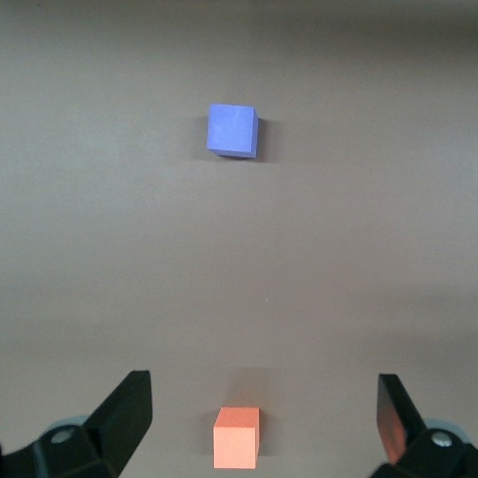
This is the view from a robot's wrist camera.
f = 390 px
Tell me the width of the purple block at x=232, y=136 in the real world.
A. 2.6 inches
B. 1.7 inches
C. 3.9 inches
A.

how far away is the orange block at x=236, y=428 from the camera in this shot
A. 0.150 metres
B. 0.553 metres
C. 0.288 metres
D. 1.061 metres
B.

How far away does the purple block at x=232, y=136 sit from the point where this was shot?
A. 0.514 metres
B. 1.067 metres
A.

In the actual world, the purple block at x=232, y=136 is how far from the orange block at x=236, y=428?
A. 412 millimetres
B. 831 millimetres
A.

